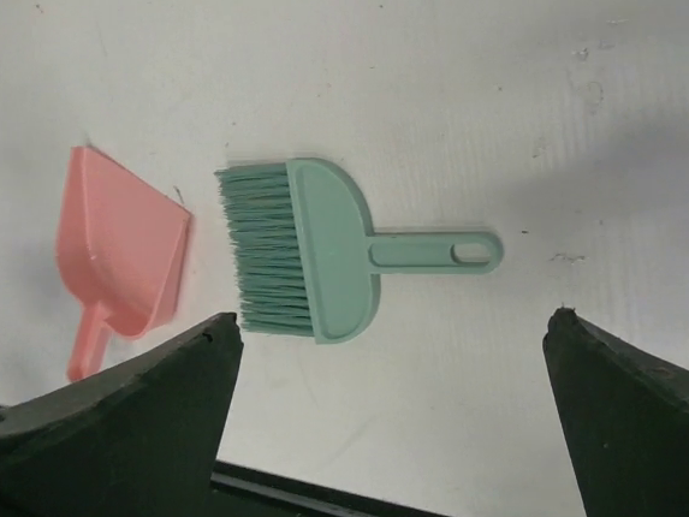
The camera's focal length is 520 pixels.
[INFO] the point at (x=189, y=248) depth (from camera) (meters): 0.42
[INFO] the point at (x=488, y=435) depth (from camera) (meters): 0.30
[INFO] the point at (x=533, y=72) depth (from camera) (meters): 0.23
